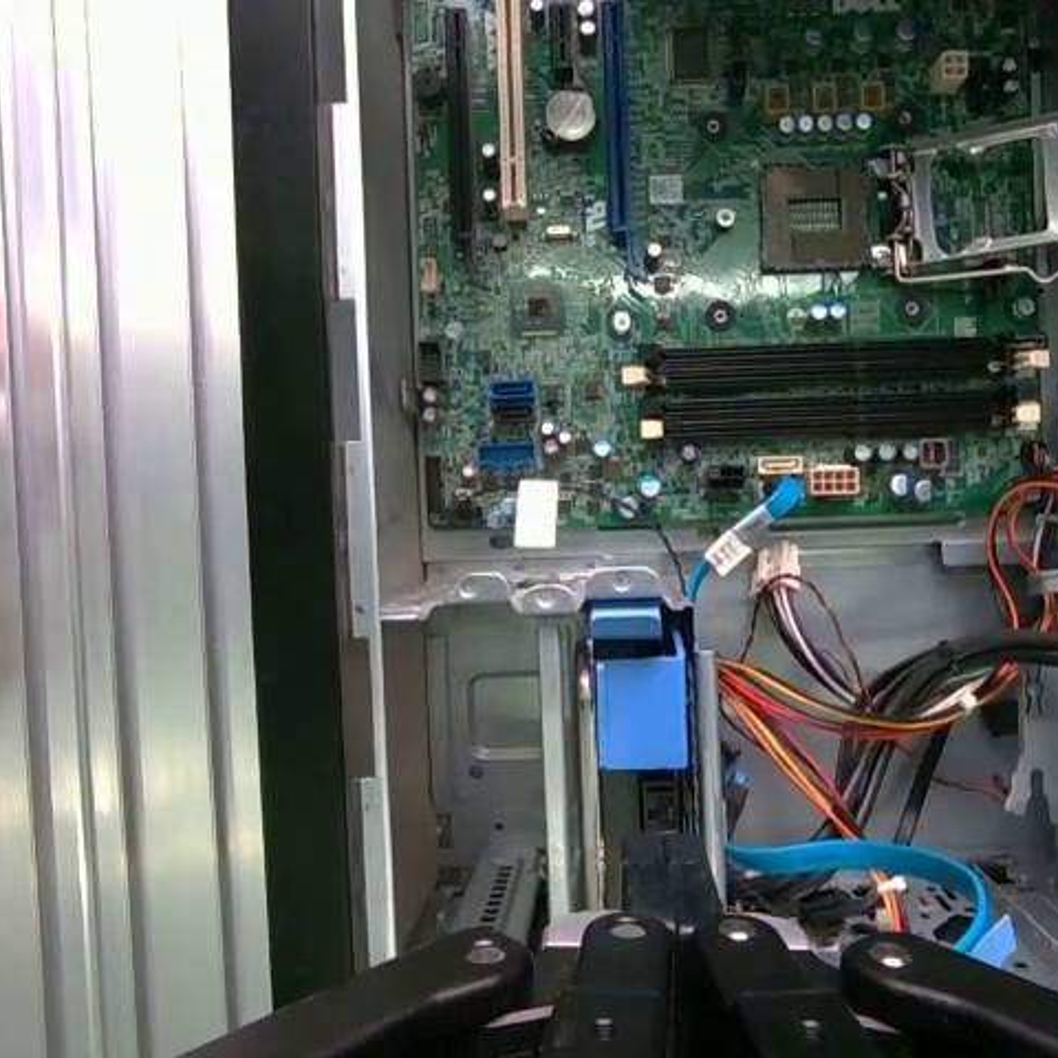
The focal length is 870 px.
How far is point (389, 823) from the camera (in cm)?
19.8
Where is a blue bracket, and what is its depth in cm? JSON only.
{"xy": [642, 693], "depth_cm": 20.6}
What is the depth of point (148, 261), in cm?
36.9
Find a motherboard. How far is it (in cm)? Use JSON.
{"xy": [679, 309], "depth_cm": 34.5}
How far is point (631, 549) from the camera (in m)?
0.349
